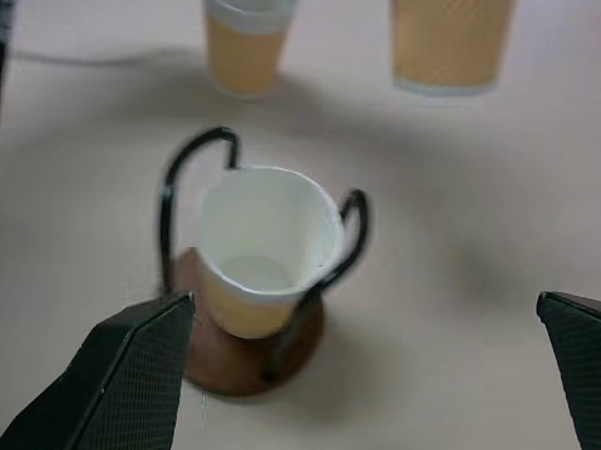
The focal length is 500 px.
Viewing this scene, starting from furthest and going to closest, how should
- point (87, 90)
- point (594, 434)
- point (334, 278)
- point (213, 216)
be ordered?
point (87, 90)
point (213, 216)
point (334, 278)
point (594, 434)

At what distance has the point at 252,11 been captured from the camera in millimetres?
405

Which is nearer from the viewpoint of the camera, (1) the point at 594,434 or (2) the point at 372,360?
(1) the point at 594,434

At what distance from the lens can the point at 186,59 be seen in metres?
0.42

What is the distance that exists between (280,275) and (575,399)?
23.3cm

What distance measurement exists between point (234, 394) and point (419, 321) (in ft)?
0.43

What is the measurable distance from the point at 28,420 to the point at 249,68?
350 millimetres

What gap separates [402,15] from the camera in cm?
25.4

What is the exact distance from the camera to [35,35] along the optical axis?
40.4cm

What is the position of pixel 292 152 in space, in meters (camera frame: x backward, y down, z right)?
(-0.391, -0.056, -0.006)

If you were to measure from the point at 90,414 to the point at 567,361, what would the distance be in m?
0.08

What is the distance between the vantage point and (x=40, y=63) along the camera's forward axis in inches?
15.38

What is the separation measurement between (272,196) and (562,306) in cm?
18.7

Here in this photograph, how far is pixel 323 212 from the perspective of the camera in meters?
0.25

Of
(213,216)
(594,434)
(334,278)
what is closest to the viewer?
(594,434)

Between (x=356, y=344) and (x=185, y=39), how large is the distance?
0.30 meters

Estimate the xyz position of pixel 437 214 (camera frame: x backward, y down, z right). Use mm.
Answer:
(-385, -8, 107)

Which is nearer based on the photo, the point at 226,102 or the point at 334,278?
the point at 334,278

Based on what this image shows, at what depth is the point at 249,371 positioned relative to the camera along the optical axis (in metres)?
0.28

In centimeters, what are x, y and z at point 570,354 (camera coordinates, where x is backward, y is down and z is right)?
(-9.0, 2.4, 5.1)

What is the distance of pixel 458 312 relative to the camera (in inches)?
13.34

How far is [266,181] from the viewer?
0.26 meters

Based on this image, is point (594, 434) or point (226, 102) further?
point (226, 102)
